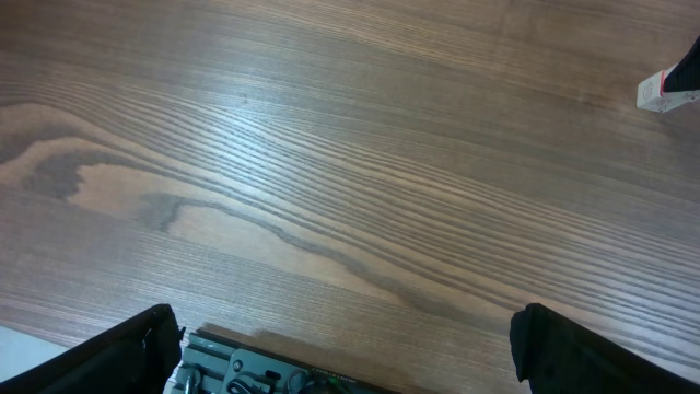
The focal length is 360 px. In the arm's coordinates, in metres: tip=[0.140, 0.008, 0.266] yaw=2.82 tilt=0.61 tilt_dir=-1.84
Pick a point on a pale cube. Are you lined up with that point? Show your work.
Pale cube: at (652, 92)
Spot straight below the gripper: (360, 272)
Gap right in the image ≈ 0.302 m
Gap up in the image ≈ 0.186 m
Image right, in the arm's axes = (cos(yaw), sin(yaw)) = (cos(2.82), sin(2.82)) = (-0.949, 0.316)
Image up, in the arm's axes = (-sin(yaw), cos(yaw)) = (-0.316, -0.949)
Move = gap right × image right + gap up × image up = 0.302 × (-0.949, 0.316) + 0.186 × (-0.316, -0.949) = (-0.345, -0.081) m
New position = tip + move = (0.140, 0.008) + (-0.345, -0.081) = (-0.205, -0.073) m
Length of the move = √((-0.345)² + (-0.081)²) = 0.354 m
Lined up (within 0.02 m)? 0.354 ≥ 0.02, so no
